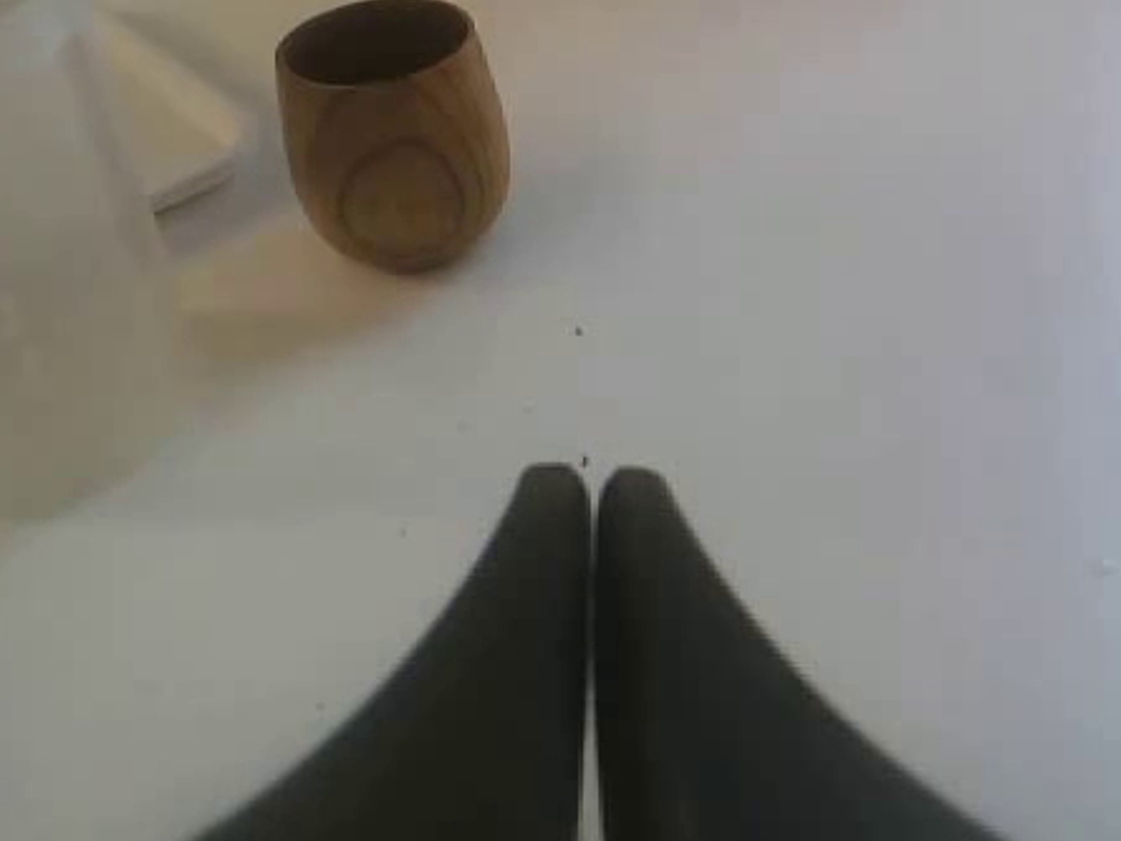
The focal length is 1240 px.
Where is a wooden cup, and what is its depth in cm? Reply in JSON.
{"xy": [390, 102], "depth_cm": 41.6}
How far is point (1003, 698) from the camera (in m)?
0.29
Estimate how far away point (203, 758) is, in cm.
30.7
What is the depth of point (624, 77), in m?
0.59
